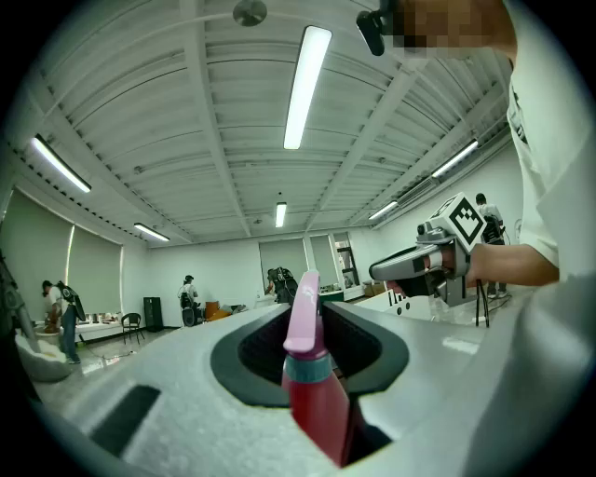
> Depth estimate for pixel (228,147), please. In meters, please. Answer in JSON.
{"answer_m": 1.57}
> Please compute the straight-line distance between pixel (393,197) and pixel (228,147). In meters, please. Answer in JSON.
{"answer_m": 4.54}
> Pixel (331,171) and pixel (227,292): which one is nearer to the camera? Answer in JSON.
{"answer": "pixel (331,171)"}
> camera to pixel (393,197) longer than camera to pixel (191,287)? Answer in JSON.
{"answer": true}
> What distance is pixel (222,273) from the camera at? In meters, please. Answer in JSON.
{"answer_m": 4.07}
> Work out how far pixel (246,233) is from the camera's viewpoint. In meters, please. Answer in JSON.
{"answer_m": 4.43}
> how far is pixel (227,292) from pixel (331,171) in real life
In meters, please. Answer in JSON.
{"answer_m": 4.38}
